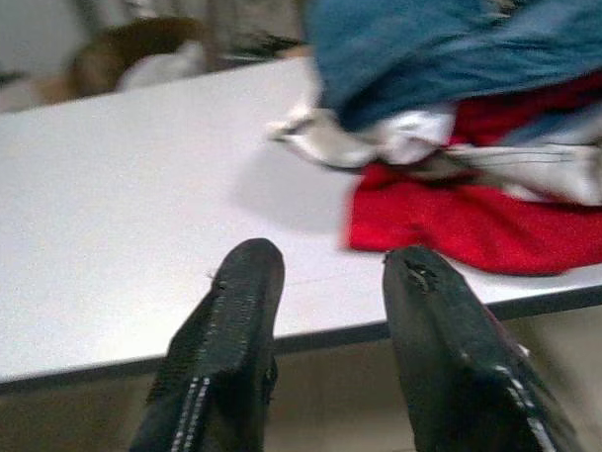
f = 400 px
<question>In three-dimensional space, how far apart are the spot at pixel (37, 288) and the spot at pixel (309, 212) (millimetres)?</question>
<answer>That's roughly 232 millimetres.</answer>
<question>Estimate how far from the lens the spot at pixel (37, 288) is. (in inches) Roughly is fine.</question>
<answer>It's 13 inches away.</answer>
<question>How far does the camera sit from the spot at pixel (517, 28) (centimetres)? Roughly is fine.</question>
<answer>Estimated at 25 centimetres.</answer>
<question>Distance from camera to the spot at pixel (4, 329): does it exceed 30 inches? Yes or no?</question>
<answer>no</answer>
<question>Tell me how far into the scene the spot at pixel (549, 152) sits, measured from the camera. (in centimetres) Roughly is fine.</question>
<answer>Somewhere near 25 centimetres.</answer>
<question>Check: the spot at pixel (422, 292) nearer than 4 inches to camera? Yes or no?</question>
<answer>yes</answer>
